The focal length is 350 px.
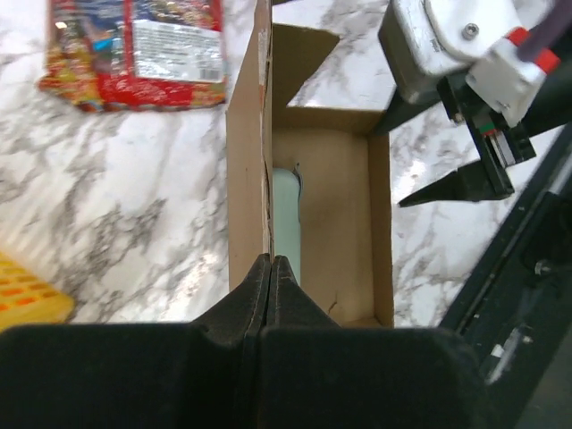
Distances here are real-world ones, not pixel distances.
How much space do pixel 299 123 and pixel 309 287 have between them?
0.20 m

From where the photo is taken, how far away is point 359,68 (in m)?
0.47

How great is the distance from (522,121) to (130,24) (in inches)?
15.88

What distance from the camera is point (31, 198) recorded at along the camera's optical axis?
0.41 meters

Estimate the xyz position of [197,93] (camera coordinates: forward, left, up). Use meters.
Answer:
(0.428, 0.112, 0.154)

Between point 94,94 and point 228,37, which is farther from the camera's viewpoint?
point 228,37

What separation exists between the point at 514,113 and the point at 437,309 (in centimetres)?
35.5

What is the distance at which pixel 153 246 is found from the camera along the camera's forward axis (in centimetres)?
42.4

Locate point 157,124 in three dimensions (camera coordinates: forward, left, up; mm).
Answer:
(434, 163, 117)

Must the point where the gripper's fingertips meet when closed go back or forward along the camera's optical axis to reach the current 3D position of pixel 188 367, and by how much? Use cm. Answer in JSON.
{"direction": "back", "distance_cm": 11.2}

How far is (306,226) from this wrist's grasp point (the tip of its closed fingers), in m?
0.29

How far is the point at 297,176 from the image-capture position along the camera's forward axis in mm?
430

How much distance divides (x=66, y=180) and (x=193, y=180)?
5.91 inches

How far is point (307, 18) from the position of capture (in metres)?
0.47

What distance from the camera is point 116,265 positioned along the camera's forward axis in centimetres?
41.7

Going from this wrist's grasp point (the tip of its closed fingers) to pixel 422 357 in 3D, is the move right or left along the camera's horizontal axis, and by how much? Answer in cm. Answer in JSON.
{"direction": "right", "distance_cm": 1.8}

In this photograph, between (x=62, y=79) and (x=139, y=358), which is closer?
(x=139, y=358)

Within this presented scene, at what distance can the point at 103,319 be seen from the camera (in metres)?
0.41

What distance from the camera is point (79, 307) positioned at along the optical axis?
0.41m

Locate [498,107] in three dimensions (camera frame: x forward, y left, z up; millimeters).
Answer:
(163, -99, 52)

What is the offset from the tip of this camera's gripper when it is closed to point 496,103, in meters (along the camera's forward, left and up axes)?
(0.010, -0.102, 0.072)

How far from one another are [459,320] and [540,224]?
0.582ft

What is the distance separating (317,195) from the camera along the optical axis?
17.37 inches

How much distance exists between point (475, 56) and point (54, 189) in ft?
1.48

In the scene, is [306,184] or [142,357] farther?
[306,184]

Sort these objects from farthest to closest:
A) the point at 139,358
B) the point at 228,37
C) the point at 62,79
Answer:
the point at 228,37 > the point at 62,79 > the point at 139,358

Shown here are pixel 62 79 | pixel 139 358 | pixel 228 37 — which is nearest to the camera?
pixel 139 358
